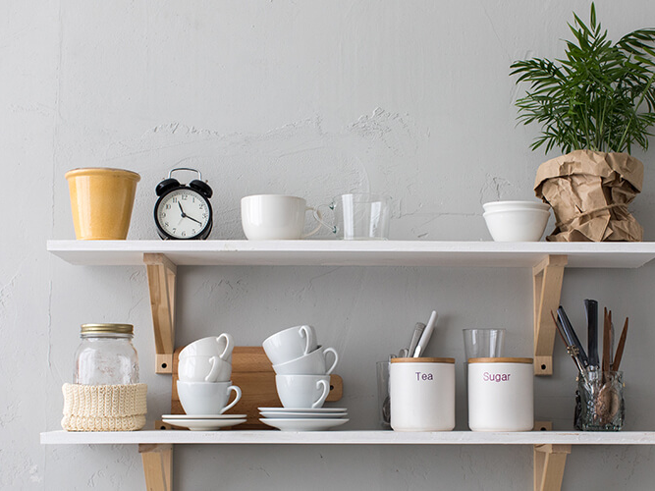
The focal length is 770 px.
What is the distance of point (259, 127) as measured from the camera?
143 centimetres

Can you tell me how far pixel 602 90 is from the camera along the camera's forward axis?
1.26 m

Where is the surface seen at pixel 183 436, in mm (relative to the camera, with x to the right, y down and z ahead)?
(-214, 284, 1165)

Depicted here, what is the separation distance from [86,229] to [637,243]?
87 cm

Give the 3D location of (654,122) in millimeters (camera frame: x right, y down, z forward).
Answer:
(571, -215, 1324)

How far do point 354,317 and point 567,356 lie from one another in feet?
1.27

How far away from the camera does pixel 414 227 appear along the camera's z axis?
4.59 ft

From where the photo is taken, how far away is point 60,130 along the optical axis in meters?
1.43

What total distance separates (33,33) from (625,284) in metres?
1.18

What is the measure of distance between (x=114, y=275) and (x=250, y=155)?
1.06ft

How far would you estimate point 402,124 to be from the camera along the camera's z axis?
142 cm

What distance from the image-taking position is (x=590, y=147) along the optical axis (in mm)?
1275

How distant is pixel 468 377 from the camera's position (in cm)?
123

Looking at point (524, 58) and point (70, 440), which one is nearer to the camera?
point (70, 440)

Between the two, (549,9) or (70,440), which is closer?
(70,440)

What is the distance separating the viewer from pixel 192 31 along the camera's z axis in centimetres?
145

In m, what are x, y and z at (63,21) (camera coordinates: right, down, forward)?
(-0.49, -0.42, 1.46)

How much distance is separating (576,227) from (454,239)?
0.82ft

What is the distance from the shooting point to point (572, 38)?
4.66 ft

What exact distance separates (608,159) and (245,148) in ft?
2.08
